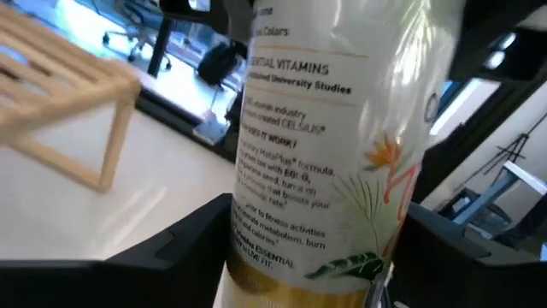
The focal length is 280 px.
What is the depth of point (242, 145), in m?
0.081
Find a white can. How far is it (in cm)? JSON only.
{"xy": [350, 56], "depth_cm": 6.1}
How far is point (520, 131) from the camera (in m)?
2.704
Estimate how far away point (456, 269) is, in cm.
6.1
